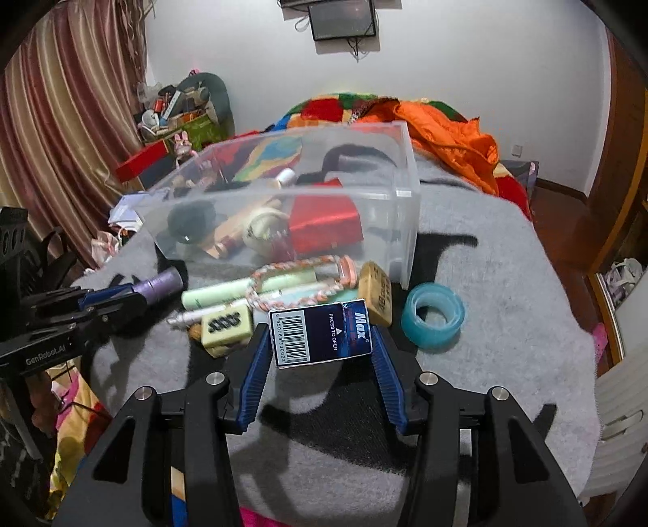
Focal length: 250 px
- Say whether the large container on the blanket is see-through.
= Yes, the container is see-through.
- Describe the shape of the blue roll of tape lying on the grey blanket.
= A round ring.
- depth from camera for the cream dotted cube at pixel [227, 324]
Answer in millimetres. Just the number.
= 148
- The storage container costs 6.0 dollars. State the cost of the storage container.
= The storage container costs 6.0 dollars.
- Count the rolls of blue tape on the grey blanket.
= There is one roll of blue tape.
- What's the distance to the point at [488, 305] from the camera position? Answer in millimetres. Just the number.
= 146
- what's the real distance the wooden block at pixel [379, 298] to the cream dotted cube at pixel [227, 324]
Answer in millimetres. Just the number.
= 96
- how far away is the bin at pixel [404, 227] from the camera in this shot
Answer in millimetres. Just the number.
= 136
